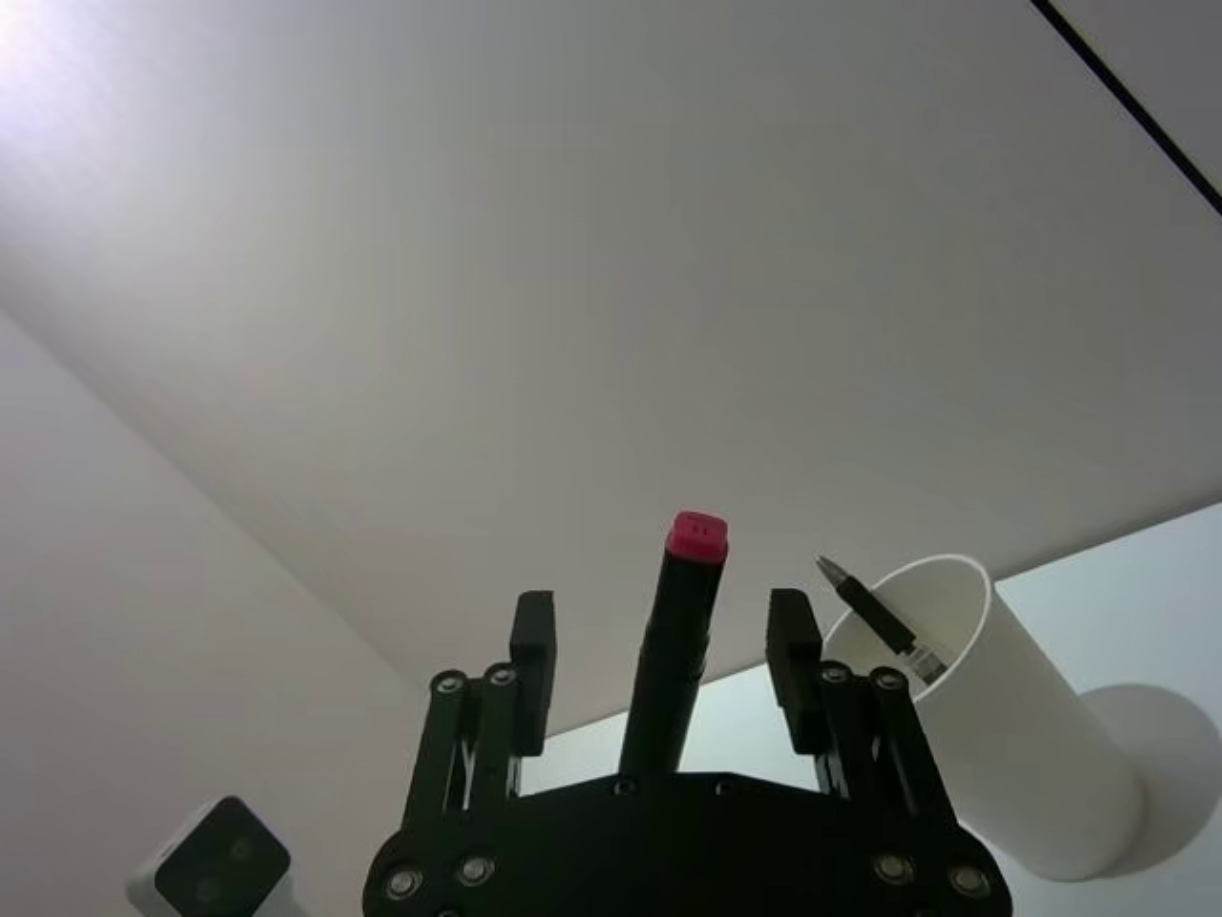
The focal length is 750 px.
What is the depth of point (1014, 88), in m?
0.325
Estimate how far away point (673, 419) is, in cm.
52.4
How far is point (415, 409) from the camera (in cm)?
65.0
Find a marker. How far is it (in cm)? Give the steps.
Position in the image: (673, 633)
Edges: (643, 641), (704, 653)
Apparent size = √((704 - 643)² + (653 - 641)²) = 62 px
True size ≈ 1.3 cm
Distance = focal length × true size / apparent size = 750 × 1.3 / 62 = 15.7 cm
